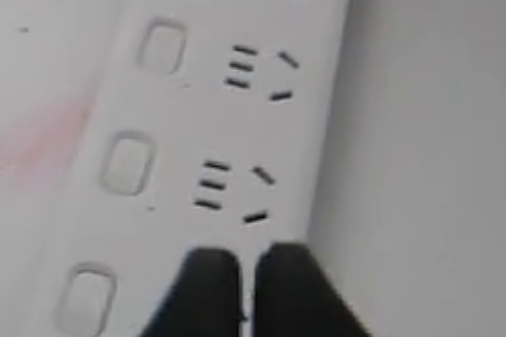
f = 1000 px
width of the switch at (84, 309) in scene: 1.2 cm
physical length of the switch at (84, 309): 1.8 cm
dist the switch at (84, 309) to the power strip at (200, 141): 5.9 cm
